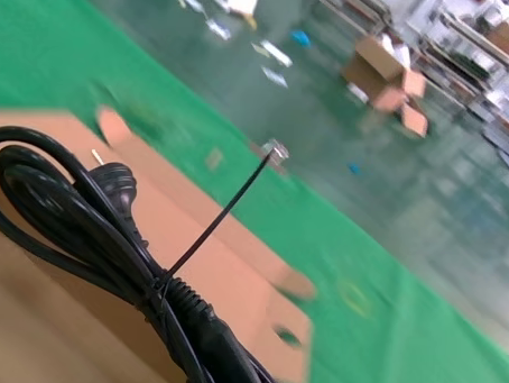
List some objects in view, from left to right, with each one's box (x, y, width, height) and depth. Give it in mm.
blue plastic item: [291, 30, 20, 17]; 4518 mm
brown cardboard box: [342, 36, 84, 76]; 3731 mm
brown cardboard box: [401, 99, 27, 38]; 4206 mm

